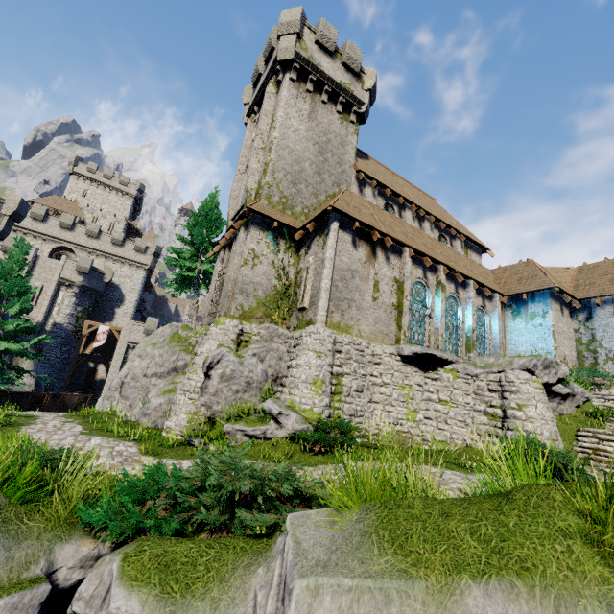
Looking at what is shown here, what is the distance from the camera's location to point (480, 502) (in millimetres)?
3459

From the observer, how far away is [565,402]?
1413 centimetres

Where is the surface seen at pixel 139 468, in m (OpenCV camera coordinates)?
(-3.68, 3.55, 6.74)

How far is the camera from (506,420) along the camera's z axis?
11.6 metres

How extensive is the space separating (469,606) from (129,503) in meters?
5.13

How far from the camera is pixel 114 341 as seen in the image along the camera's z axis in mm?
42312

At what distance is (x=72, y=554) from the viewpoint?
4.34 meters

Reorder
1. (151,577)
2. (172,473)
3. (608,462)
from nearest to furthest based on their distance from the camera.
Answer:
1. (151,577)
2. (172,473)
3. (608,462)

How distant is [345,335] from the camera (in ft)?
45.2

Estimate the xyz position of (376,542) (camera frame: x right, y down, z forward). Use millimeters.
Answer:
(680, 2303, 3002)

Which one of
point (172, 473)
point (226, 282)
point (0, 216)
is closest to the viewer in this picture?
point (172, 473)

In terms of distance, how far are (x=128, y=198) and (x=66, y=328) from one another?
3090 centimetres

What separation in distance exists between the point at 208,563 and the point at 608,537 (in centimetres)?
413

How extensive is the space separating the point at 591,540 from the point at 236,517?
419 centimetres

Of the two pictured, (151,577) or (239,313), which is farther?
(239,313)

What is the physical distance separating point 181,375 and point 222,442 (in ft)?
19.9

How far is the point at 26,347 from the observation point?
18703mm

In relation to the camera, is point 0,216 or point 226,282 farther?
point 0,216

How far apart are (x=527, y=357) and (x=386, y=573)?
510 inches

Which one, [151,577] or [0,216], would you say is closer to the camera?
[151,577]

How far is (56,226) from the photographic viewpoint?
40.7m

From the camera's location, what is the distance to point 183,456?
353 inches

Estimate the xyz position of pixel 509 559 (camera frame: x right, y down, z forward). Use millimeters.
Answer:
(1732, 2158, 2621)
